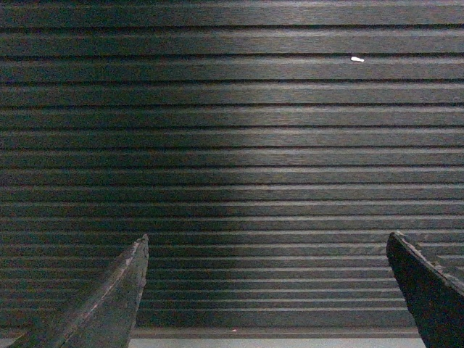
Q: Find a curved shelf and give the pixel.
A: This image doesn't seem to have a curved shelf in it.
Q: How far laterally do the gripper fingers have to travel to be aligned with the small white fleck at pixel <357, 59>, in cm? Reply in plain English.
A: About 9.7 centimeters to the right.
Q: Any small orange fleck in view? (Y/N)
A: N
